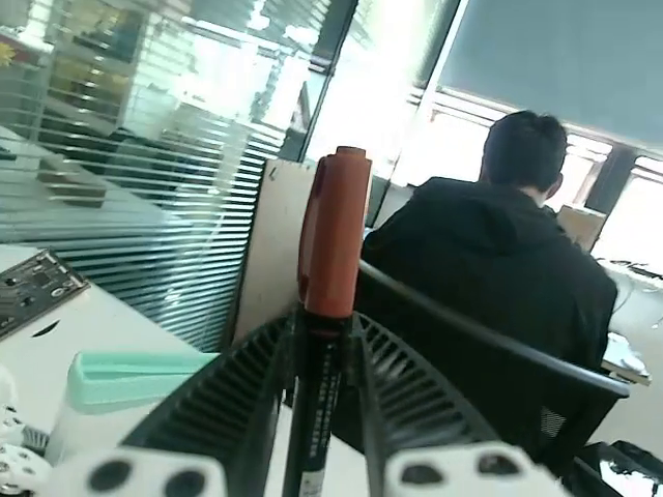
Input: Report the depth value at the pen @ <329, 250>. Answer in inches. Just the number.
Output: 4.9
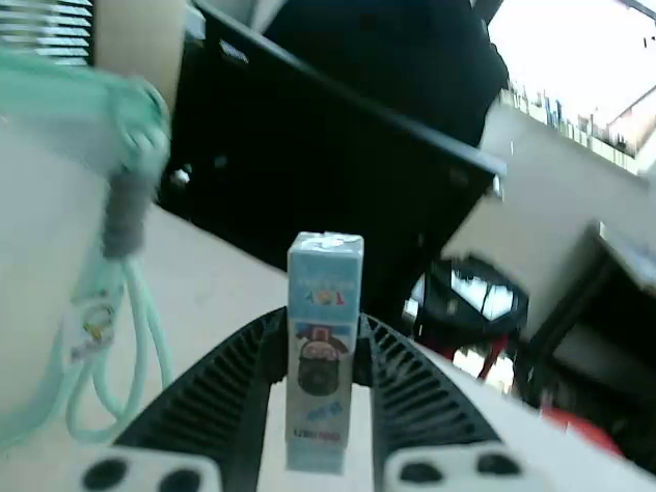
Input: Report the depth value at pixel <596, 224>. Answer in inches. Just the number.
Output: 79.9
